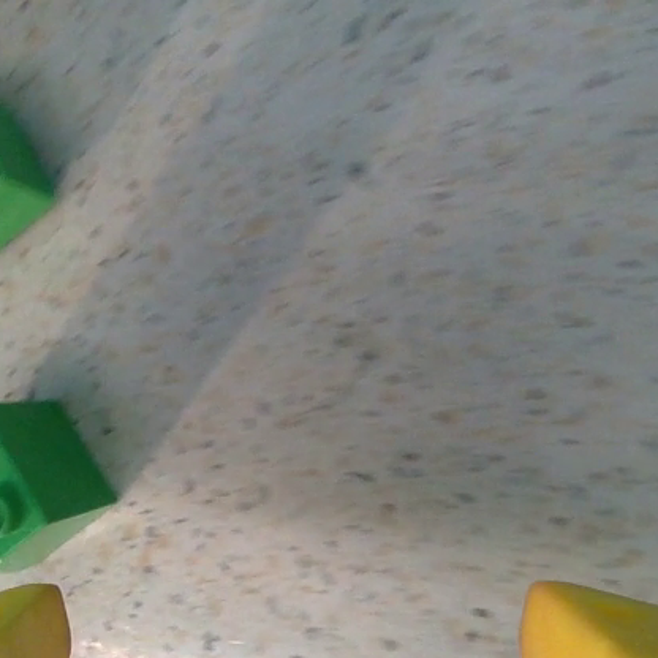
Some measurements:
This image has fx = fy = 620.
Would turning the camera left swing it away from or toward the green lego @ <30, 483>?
Toward.
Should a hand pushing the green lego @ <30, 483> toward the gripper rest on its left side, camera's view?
Yes.
